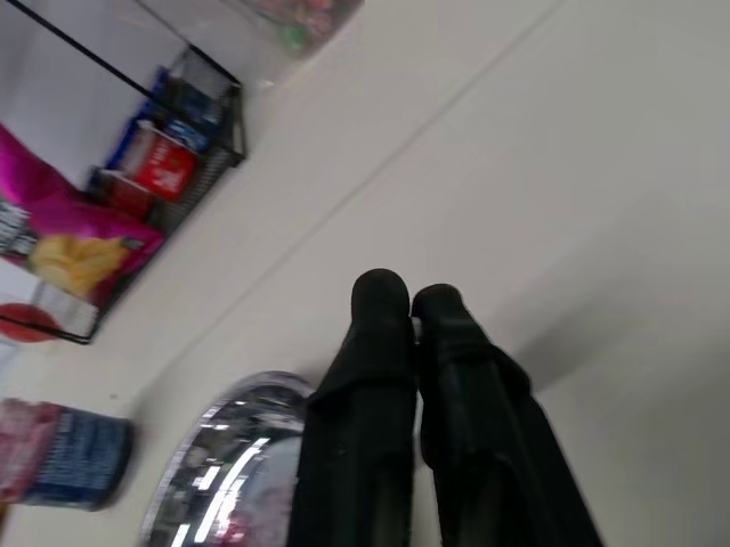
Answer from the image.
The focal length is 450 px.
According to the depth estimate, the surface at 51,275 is 45.7 cm from the camera.
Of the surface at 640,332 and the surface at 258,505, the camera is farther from the surface at 258,505.
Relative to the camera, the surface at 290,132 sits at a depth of 36.1 cm.
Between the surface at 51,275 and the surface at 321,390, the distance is 50.1 cm.
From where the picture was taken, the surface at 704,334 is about 10.7 cm away.
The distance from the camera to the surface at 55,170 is 44.5 cm.
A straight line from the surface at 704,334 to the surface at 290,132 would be 31.8 cm long.
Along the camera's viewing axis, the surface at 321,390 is 6.8 cm out.
